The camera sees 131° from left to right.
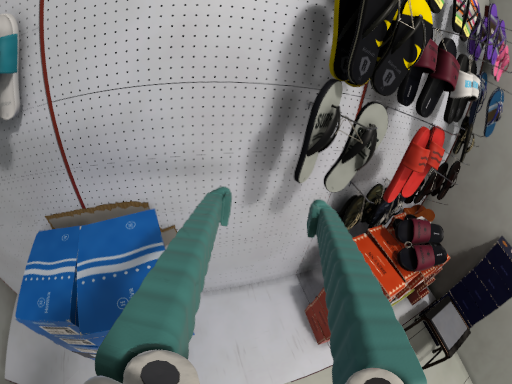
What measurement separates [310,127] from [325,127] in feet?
0.196

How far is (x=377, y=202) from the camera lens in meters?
0.925

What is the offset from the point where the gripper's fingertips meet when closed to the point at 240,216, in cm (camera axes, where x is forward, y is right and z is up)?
(49.2, -7.4, -6.1)

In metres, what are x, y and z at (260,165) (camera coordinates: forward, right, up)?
(0.679, 0.014, 0.081)

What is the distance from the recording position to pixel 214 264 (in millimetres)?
938

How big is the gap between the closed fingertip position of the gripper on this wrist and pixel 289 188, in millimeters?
486

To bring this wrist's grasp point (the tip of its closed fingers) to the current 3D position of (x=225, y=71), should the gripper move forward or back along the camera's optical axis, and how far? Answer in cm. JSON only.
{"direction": "forward", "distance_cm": 17.4}

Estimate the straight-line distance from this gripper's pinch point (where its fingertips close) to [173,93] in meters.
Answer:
0.377

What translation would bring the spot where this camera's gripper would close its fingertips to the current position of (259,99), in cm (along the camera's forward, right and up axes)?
(24.4, -1.0, 26.4)

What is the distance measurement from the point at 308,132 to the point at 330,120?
77mm

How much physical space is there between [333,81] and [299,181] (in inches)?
9.46

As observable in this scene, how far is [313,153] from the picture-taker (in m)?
0.463

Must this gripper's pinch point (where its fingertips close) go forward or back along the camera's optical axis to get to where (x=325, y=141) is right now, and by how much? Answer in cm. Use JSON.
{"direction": "forward", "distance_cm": 13.8}

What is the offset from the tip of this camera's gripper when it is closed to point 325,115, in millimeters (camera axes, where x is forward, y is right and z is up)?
(136, 127, 187)

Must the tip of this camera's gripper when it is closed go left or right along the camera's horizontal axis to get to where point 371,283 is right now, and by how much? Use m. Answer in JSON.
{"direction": "right", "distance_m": 0.040}

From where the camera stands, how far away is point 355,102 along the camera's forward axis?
624 millimetres

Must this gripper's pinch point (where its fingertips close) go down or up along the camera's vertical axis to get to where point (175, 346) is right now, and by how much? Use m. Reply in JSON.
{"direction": "down", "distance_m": 0.021}

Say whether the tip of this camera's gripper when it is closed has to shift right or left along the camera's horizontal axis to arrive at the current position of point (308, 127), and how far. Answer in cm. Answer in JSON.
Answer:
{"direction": "right", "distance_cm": 8.8}

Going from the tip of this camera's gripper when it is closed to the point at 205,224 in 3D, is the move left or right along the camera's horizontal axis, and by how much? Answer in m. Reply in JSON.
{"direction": "left", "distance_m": 0.056}

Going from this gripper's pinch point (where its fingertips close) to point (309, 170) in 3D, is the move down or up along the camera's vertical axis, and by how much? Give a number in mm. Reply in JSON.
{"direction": "up", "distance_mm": 78}
